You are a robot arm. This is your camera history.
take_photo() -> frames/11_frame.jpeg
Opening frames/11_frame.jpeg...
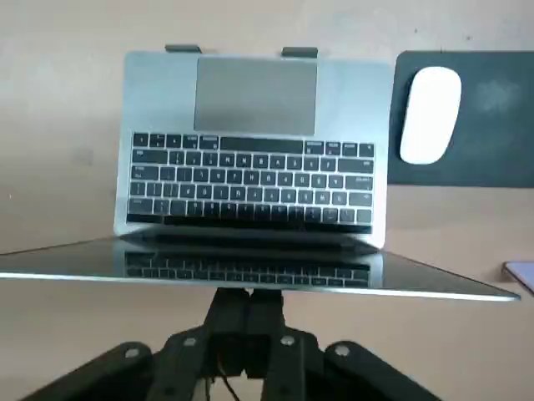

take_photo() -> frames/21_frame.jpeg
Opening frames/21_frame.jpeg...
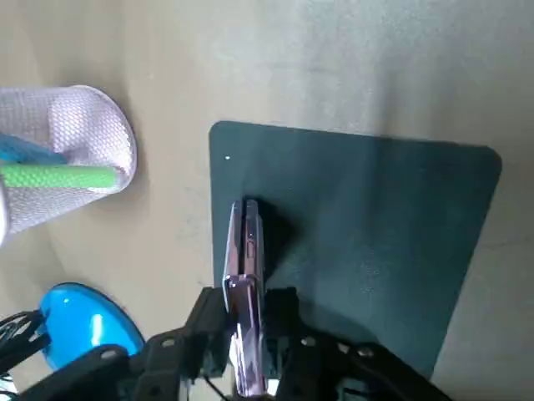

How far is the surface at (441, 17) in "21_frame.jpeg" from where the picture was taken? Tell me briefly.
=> Around 14.6 cm.
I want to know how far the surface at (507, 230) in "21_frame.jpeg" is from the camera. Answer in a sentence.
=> I'd estimate 16.9 cm.
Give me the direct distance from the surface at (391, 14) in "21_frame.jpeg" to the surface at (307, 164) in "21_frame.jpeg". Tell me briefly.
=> ~8.6 cm
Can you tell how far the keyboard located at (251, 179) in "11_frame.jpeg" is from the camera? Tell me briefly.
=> Maybe 36.2 cm.
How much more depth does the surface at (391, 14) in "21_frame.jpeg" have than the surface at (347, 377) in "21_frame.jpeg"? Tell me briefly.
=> Looks like 5.8 cm.
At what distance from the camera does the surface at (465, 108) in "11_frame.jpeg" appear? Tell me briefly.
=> Maybe 39.4 cm.
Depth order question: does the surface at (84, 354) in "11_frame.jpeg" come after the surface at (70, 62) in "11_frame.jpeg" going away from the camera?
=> yes
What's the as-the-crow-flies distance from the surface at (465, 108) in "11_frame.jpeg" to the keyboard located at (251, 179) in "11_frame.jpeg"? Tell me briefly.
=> Roughly 27.9 cm.
